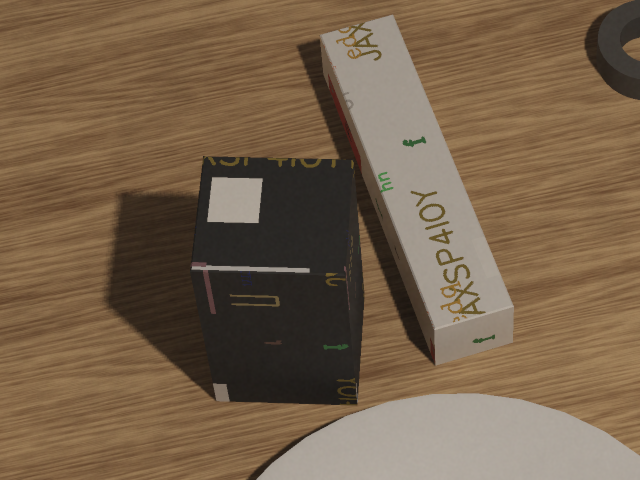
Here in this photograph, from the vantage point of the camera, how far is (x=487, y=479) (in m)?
1.110

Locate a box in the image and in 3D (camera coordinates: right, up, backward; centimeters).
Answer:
[417, 191], at (5.1, 2.5, -116.8)

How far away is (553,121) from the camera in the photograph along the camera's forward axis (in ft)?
4.046

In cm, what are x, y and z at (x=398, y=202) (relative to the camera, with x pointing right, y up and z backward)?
(4.1, 1.9, -116.5)

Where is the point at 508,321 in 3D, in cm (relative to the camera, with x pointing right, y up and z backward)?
(9.6, -4.1, -113.9)

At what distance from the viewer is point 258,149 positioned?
1.235 metres

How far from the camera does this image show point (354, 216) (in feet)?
3.571

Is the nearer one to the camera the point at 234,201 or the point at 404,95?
the point at 234,201

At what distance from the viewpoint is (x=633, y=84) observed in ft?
4.026

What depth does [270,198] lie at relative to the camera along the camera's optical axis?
1.062 metres

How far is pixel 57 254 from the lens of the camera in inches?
47.46

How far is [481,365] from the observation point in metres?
1.154

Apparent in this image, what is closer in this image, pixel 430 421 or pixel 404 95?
pixel 430 421

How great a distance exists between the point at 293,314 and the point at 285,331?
1.7 cm

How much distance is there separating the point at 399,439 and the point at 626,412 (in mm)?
117

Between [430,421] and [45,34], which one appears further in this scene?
[45,34]

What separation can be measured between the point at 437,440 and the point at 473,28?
26.9 cm

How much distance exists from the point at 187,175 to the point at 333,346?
17.8 centimetres
